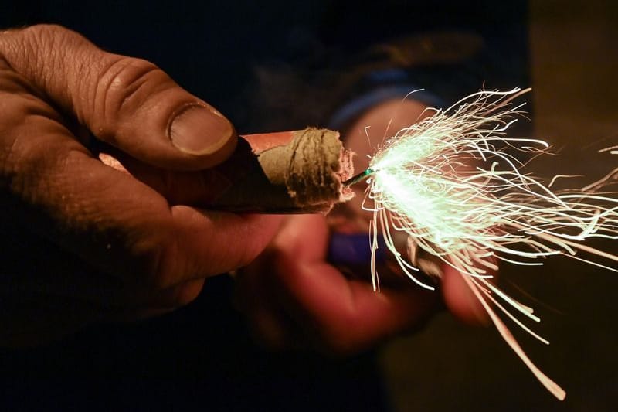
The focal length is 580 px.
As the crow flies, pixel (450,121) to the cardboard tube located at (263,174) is 81mm.
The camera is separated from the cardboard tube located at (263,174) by 193mm.
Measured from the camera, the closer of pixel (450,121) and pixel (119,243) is pixel (119,243).
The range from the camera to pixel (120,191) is 188mm.
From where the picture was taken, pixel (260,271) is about 276mm away.
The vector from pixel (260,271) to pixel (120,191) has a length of 103mm.
